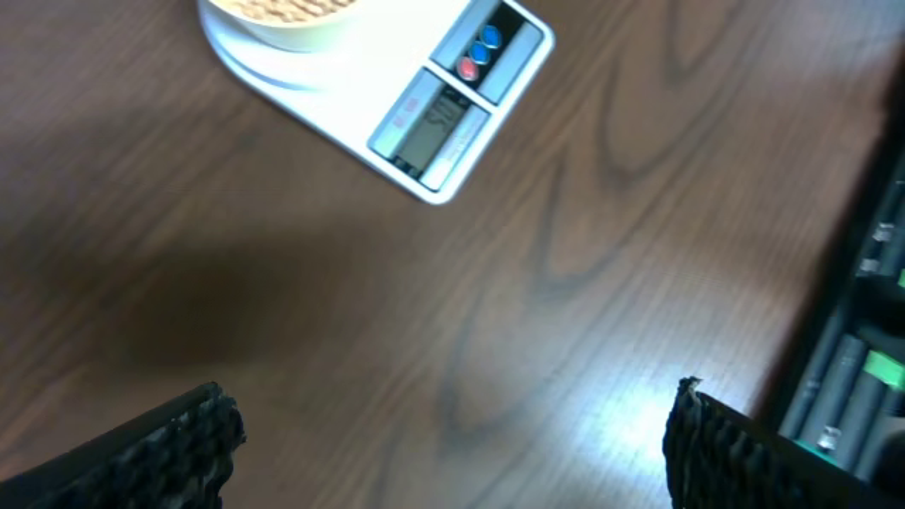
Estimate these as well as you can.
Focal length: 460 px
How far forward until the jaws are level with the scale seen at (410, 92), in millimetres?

I'd say 244mm.

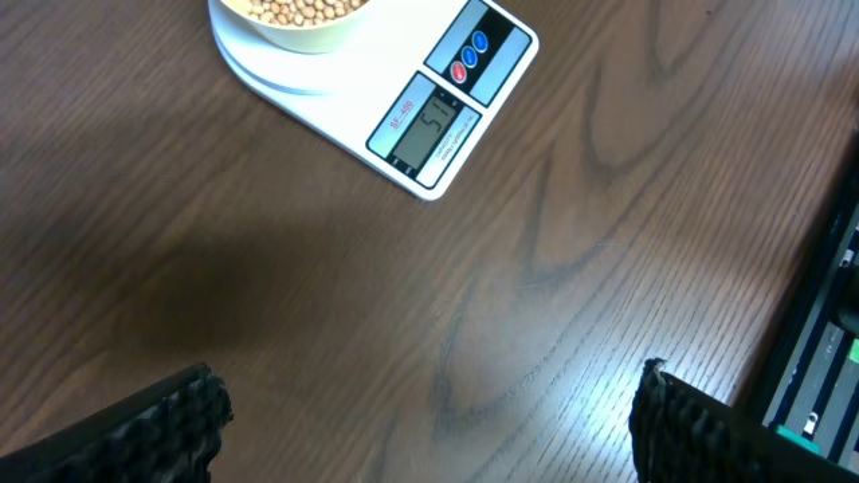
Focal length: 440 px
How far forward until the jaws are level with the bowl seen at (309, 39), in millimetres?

I'd say 207mm.

